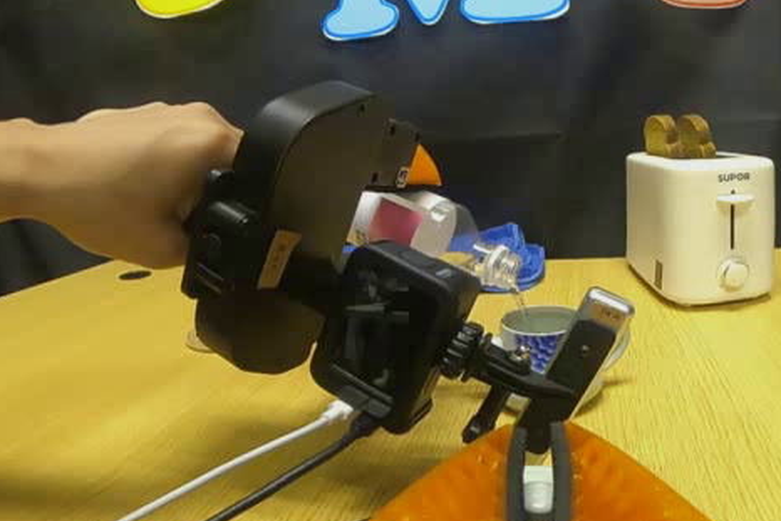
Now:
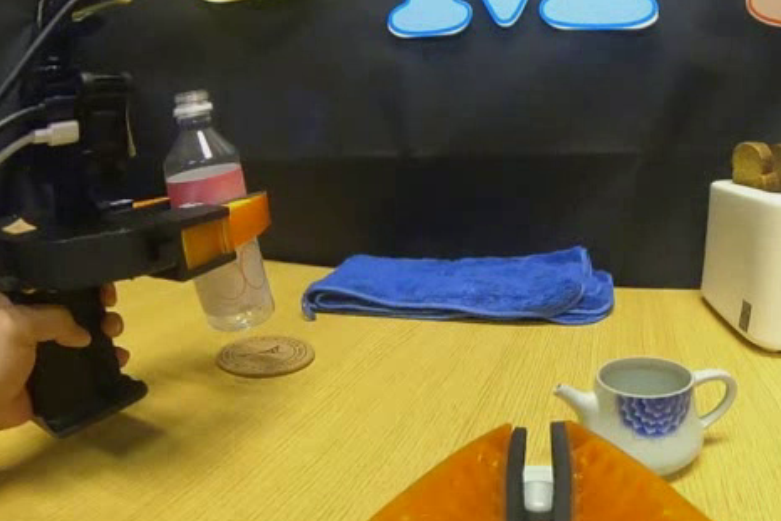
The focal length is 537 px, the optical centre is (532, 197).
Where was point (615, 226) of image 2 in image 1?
[544, 203]
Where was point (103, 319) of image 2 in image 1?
moved
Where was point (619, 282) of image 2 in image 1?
[551, 254]
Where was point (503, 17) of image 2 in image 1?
[427, 16]
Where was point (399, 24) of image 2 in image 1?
[333, 28]
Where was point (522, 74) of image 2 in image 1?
[447, 67]
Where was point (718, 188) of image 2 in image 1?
[632, 160]
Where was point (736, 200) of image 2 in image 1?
[644, 168]
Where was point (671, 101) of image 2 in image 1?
[586, 84]
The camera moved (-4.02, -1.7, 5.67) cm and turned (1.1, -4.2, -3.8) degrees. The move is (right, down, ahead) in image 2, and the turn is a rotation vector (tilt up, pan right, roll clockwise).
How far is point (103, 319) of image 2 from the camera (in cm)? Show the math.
In image 1: it moved, so can't triangulate
Depth: about 23.0 cm
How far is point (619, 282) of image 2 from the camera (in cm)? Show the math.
In image 1: (551, 254)
Lens distortion: too large to triangulate
Depth: about 71.0 cm
